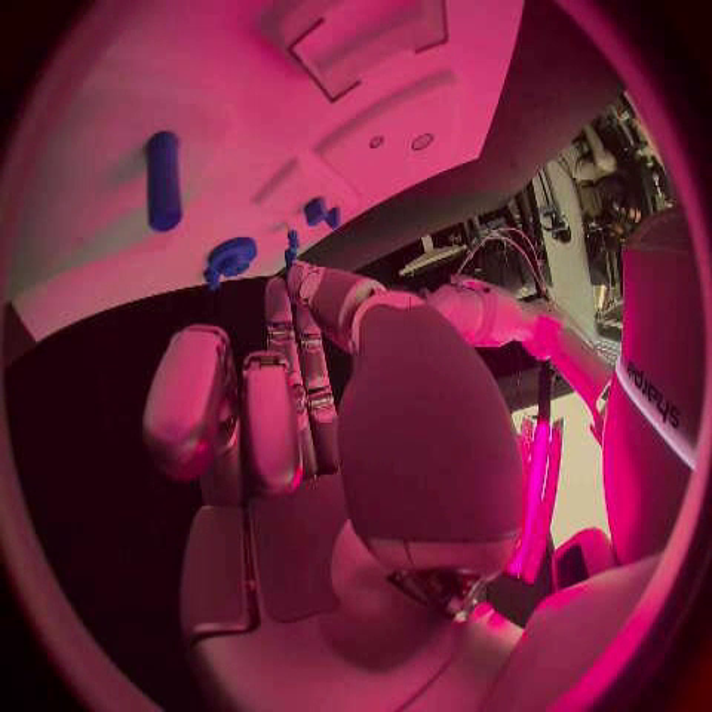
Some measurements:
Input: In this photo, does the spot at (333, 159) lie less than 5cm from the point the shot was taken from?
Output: No
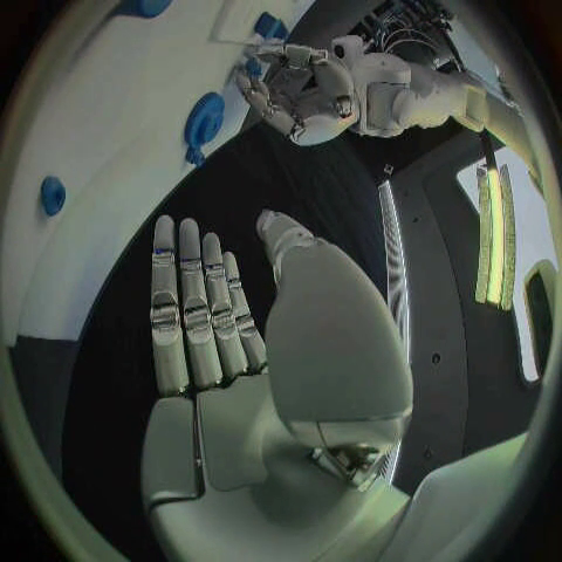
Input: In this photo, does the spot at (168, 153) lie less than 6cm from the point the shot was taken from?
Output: No
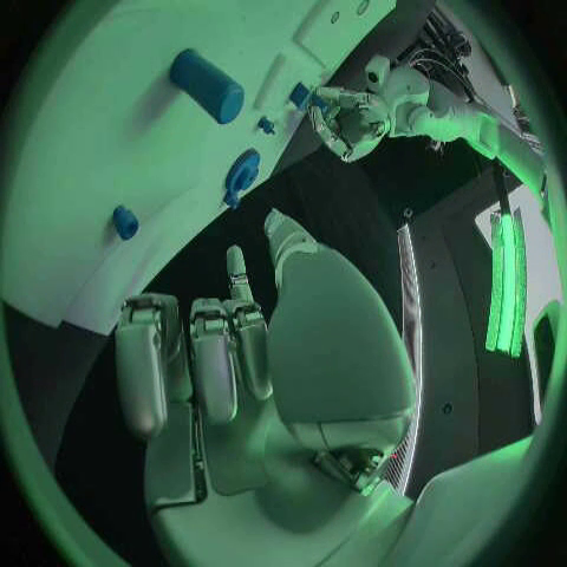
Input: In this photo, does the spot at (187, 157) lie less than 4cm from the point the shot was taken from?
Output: No
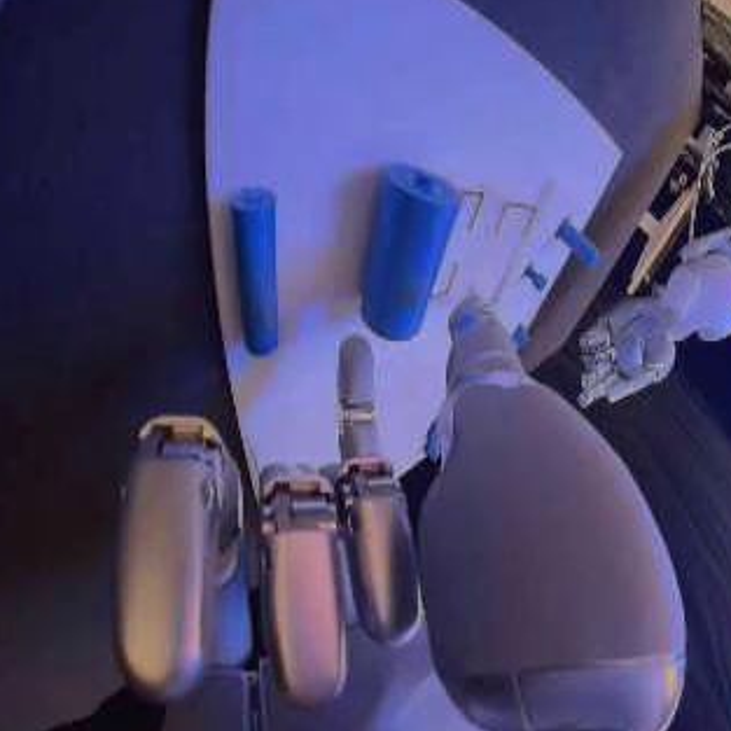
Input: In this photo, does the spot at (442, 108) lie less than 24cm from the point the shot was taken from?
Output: Yes
